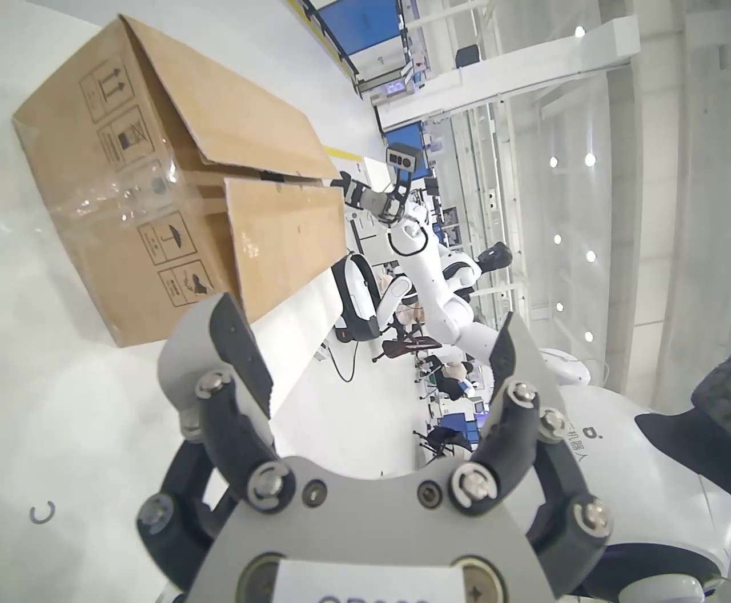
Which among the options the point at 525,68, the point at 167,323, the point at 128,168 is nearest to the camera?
the point at 128,168

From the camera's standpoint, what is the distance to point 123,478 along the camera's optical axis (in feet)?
0.819

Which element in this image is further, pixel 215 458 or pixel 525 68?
pixel 525 68

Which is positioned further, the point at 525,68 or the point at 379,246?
the point at 525,68

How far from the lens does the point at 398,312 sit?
287.3 centimetres

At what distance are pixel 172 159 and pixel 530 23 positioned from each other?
22.259 ft

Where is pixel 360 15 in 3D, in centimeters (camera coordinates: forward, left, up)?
(327.6, 17.3, 366.5)

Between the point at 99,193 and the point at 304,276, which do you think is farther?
the point at 304,276

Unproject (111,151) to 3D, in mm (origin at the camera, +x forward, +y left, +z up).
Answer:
(190, 196, 113)

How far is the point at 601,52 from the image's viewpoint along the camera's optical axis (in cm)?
350.9

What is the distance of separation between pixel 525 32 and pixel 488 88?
44.67 inches

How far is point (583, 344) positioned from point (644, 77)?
5.001 meters

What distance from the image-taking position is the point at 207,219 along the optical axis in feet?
0.697

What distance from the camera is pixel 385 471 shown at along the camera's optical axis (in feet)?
9.490

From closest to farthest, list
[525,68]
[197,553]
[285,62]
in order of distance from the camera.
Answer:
[197,553], [285,62], [525,68]

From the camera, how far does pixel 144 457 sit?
0.893 feet

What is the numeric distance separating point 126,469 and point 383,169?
2.185 m

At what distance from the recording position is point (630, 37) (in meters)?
3.159

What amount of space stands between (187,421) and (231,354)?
0.072ft

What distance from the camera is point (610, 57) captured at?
11.188 feet

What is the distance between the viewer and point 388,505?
54mm

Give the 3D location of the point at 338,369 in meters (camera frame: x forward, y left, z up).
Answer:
(2.443, 0.299, -0.612)

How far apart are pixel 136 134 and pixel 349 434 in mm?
2570
